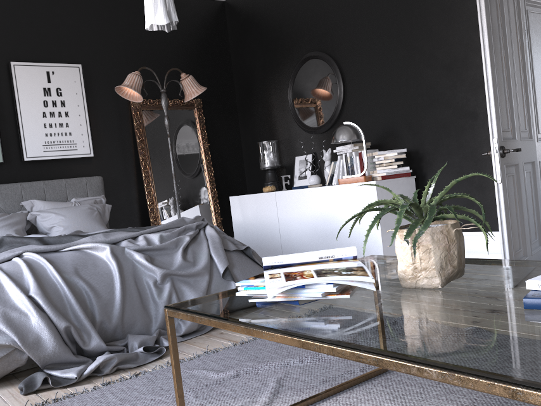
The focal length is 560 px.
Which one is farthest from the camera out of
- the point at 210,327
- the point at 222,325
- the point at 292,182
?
the point at 292,182

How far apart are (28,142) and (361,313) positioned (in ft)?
17.7

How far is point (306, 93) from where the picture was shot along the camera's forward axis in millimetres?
6556

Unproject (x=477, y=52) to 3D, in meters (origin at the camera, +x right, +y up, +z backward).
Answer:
(1.77, 1.28, -4.85)

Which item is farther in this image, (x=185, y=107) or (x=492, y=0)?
(x=185, y=107)

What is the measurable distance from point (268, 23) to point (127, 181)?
260cm

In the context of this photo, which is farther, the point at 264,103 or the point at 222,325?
the point at 264,103

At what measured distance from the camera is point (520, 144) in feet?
13.6

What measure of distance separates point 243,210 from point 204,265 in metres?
2.76

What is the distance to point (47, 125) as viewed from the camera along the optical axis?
6138 millimetres

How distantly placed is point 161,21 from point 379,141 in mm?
3332

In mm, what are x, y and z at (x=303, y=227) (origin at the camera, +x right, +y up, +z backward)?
(349, -260, -5898)

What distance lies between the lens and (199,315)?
1789 mm

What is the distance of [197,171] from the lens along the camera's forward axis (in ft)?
23.6

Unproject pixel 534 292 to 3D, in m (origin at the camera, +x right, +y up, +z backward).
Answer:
(0.67, -0.23, -1.42)

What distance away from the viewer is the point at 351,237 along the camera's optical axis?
211 inches

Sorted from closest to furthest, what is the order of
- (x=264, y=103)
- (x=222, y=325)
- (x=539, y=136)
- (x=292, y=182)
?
(x=222, y=325), (x=539, y=136), (x=292, y=182), (x=264, y=103)

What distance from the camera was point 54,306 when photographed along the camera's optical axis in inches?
132

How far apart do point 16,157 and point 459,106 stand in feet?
14.8

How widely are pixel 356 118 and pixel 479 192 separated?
1.62m

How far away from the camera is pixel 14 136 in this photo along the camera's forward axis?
19.6 feet

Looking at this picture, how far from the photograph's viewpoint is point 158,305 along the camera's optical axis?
3757 mm
